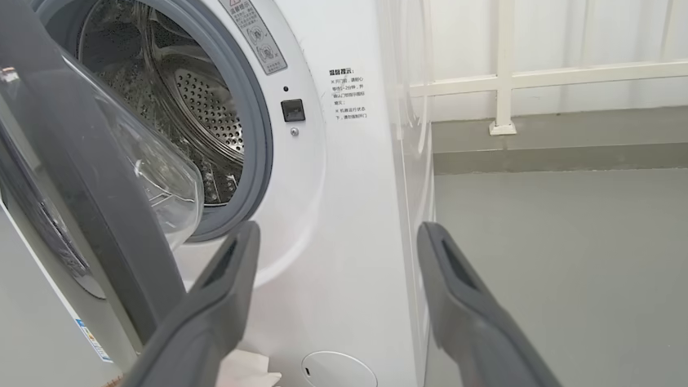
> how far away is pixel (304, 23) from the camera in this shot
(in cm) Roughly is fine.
approximately 31 cm
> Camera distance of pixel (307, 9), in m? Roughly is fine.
approximately 0.30 m
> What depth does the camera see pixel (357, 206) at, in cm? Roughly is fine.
approximately 38 cm
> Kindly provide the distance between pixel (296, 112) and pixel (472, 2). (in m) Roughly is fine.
approximately 0.82 m
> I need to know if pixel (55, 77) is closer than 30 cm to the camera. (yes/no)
yes
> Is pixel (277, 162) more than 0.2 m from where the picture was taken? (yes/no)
yes
